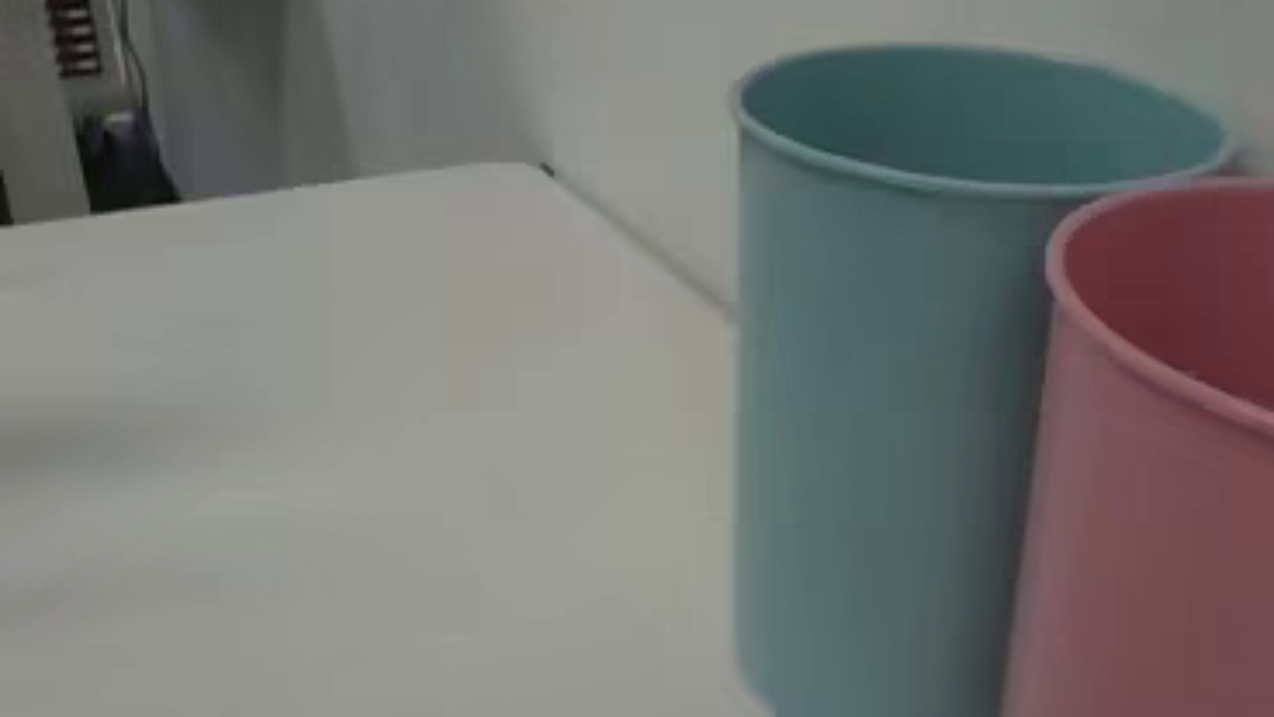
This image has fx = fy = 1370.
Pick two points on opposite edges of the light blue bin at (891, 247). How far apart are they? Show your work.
Physical size ~ 25.9 cm
Edge pixels: (758, 692), (1008, 53)
Size in pixels = sqrt((1008 - 758)**2 + (692 - 53)**2) = 686 px
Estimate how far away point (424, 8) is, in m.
1.209
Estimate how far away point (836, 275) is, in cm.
40.8
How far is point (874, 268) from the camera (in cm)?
39.8
